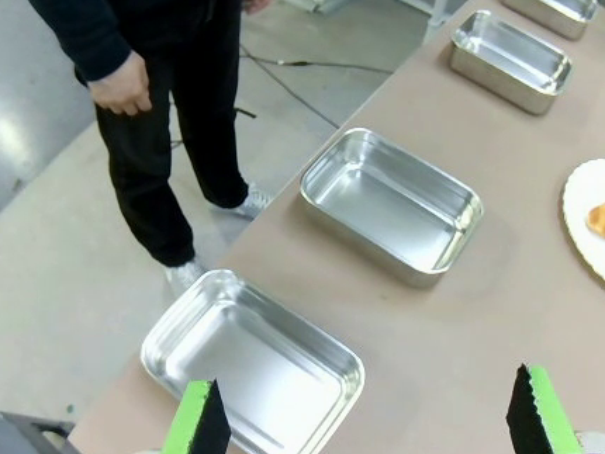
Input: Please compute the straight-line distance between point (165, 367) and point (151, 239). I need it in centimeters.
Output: Around 90.7 cm.
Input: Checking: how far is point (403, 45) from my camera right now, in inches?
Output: Around 82.8 in.
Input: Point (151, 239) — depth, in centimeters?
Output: Around 132.9 cm.
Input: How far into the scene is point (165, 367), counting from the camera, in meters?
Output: Around 0.470 m.
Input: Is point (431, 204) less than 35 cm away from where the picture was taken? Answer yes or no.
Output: No.
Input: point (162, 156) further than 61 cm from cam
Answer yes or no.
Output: Yes.
